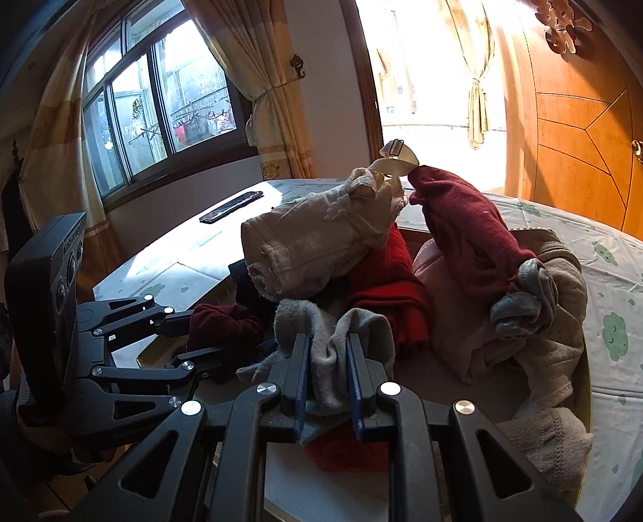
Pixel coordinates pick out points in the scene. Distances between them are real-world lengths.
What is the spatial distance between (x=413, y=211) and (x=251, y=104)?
1.003 meters

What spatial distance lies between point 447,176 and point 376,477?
21.2 centimetres

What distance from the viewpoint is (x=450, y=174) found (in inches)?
6.91

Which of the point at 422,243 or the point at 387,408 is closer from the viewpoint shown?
the point at 387,408

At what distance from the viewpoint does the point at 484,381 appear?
12.2 cm

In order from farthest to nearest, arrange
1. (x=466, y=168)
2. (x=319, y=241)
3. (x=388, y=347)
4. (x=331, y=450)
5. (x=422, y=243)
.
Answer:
(x=466, y=168) > (x=422, y=243) > (x=319, y=241) > (x=388, y=347) > (x=331, y=450)

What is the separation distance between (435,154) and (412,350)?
2755 mm

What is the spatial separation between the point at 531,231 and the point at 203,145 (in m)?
1.446

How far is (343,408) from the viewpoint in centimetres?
9.3

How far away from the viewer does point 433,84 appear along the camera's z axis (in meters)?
1.919

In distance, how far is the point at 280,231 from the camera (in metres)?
0.161

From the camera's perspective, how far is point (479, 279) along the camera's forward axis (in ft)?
0.359

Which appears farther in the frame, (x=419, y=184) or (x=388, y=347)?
(x=419, y=184)

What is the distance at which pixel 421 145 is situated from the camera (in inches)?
90.07

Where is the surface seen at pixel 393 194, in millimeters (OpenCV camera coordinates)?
(56, -53, 183)

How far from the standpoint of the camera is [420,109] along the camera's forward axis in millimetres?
2113

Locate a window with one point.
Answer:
(159, 100)

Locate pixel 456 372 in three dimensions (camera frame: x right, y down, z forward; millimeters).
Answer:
(88, 71, 131)
